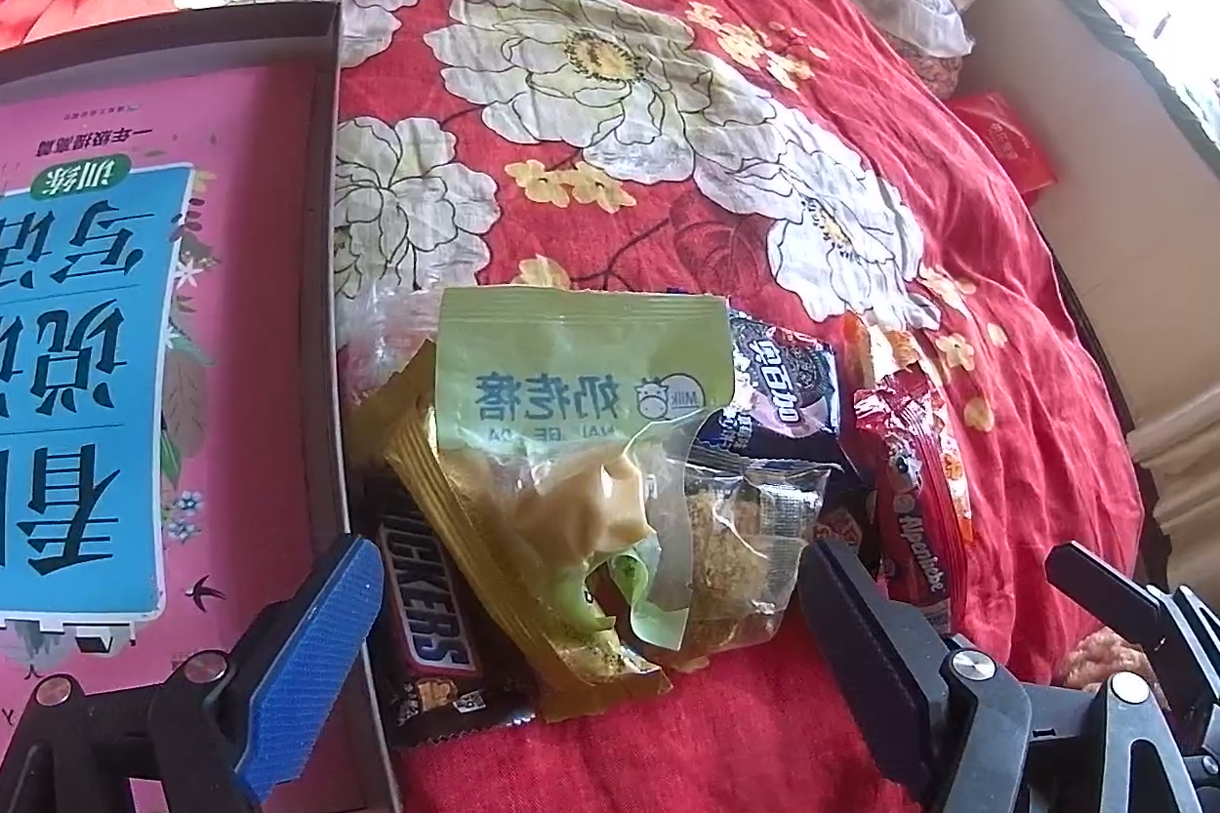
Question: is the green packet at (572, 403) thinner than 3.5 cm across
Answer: no

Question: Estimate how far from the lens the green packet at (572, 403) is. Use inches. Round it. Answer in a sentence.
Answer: From the viewpoint of this photo, the green packet at (572, 403) is 6 in away.

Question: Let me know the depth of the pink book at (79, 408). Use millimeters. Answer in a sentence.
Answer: From where the picture was taken, the pink book at (79, 408) is about 137 mm away.

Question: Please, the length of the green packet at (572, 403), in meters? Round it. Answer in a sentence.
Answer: The estimated length of the green packet at (572, 403) is 0.09 m.

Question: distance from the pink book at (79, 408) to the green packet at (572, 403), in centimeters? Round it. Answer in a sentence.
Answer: The pink book at (79, 408) and the green packet at (572, 403) are 16 cm apart.

